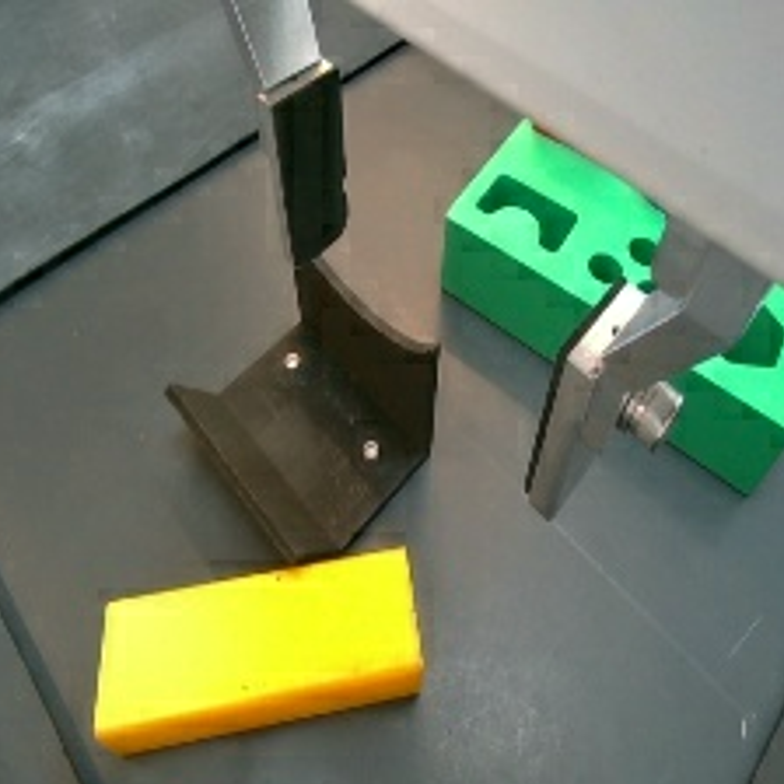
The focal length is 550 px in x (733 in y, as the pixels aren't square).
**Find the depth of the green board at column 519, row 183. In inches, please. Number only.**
15.3

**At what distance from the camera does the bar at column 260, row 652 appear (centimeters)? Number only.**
25.7

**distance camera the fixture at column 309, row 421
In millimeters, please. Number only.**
346

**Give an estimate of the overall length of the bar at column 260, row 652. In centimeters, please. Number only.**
15.0

